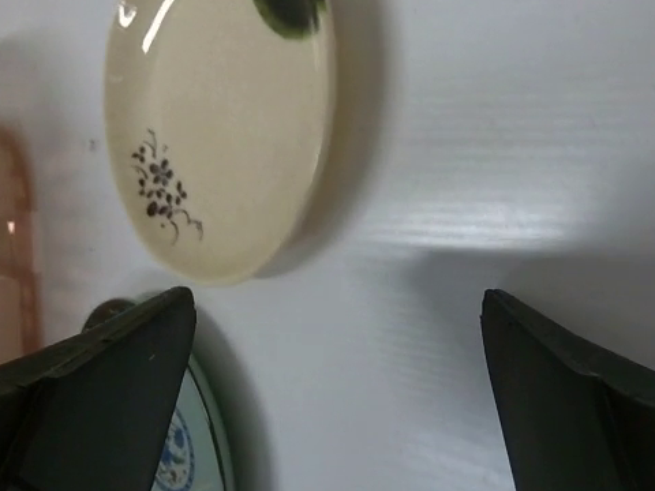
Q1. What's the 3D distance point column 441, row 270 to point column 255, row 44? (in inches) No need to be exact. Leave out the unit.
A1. 4

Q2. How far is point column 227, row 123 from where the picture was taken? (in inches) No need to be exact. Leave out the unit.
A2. 9

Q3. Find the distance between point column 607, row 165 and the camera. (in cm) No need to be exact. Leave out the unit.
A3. 12

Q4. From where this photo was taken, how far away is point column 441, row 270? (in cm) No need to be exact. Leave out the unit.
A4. 16

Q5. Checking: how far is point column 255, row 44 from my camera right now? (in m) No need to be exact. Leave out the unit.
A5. 0.20

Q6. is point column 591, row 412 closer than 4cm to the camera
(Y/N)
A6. N

